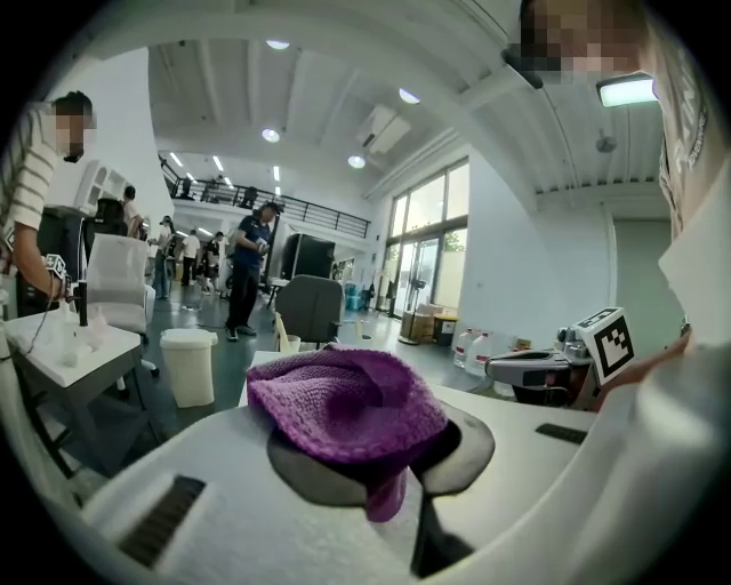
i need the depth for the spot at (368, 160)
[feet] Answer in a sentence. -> The scene depth at the spot at (368, 160) is 16.6 ft.
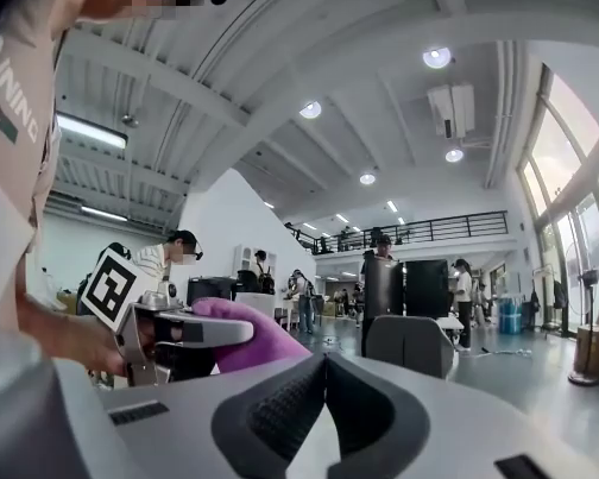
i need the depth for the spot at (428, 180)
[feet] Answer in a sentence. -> The scene depth at the spot at (428, 180) is 17.7 ft.
